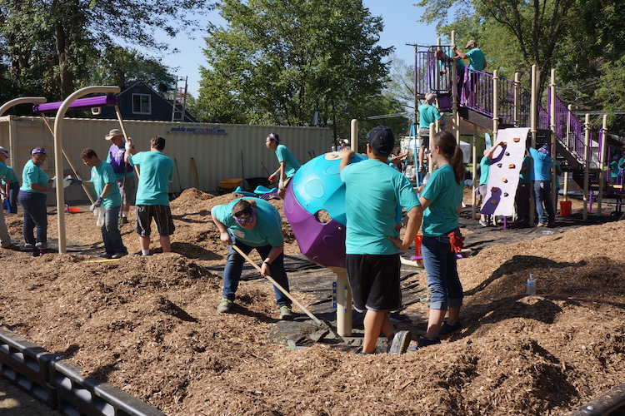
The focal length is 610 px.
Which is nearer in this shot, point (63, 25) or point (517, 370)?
point (517, 370)

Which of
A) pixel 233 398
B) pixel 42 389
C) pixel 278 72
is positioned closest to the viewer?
pixel 233 398

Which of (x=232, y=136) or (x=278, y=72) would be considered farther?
(x=278, y=72)

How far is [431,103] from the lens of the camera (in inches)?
476

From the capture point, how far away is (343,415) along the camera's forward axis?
3.34 meters

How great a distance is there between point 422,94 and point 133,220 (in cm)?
694

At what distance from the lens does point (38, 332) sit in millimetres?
5141

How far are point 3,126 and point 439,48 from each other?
10458 mm

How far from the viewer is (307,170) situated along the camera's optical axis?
519 cm

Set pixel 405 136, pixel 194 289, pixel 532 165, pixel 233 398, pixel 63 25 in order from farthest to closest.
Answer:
pixel 405 136
pixel 63 25
pixel 532 165
pixel 194 289
pixel 233 398

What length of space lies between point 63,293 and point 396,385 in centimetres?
381

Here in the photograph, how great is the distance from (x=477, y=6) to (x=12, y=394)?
26.7m

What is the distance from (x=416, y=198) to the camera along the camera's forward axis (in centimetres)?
421

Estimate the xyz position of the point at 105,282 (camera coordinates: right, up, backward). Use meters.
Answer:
(-2.11, -0.76, -6.25)

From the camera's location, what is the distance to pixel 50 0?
23.5 metres

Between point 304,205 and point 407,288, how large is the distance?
8.89 ft

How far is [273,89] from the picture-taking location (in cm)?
3161

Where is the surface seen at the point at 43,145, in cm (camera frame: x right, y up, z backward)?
(-672, 157, -1537)

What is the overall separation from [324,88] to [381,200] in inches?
1097

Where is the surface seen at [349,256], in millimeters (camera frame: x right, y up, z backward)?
(270, -354, -4465)

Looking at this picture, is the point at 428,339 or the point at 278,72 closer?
the point at 428,339

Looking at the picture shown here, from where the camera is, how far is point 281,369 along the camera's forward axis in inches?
160

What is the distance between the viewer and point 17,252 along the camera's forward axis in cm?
923
